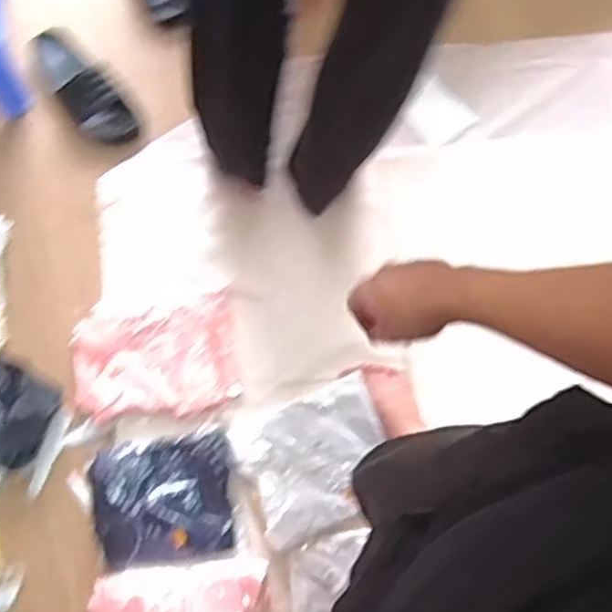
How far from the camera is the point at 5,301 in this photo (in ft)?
4.29

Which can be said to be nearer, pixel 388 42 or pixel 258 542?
pixel 388 42

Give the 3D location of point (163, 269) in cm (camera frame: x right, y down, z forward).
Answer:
(-26.4, -6.7, 134.9)

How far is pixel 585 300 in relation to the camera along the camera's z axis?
436 mm

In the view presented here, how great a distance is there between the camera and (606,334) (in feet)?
1.39

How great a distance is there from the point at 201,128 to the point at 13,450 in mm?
684

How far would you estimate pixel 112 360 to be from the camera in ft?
4.25

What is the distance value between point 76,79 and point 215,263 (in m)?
0.45

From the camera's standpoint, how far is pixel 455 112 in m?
1.47

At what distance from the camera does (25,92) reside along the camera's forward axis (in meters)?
1.42

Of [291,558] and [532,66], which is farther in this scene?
[532,66]

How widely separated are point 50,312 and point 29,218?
0.617 ft

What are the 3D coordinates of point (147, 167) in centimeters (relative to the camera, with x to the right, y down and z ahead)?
(-30.8, -26.9, 141.5)

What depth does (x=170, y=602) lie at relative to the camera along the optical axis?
113.0 centimetres

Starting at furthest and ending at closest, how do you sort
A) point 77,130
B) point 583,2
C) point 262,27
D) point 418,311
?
point 583,2 > point 77,130 > point 262,27 > point 418,311

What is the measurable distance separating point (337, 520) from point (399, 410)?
21.8 cm

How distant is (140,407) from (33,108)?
2.093 ft

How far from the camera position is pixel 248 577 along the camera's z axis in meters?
1.18

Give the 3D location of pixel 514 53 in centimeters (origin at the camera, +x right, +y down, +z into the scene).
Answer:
(41.3, -50.1, 148.7)

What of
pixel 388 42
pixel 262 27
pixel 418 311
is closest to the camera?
pixel 418 311

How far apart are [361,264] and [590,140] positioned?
1.735 ft

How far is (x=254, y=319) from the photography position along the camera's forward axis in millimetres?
1344

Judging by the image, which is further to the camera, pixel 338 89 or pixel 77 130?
pixel 77 130
